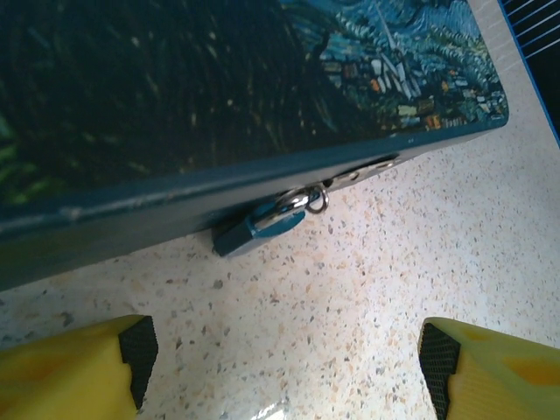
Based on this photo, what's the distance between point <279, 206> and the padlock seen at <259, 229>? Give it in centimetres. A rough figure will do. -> Straight line: 1 centimetre.
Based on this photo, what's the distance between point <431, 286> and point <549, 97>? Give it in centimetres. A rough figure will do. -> Straight line: 50 centimetres.
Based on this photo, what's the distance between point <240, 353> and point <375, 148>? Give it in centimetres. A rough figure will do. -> Straight line: 9 centimetres.
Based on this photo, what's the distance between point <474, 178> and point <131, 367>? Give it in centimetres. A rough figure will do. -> Straight line: 28 centimetres.
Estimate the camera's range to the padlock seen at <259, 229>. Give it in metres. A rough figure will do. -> The camera is 0.10 metres from the padlock seen at <259, 229>.
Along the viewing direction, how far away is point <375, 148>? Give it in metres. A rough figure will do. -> About 0.07 metres from the camera.
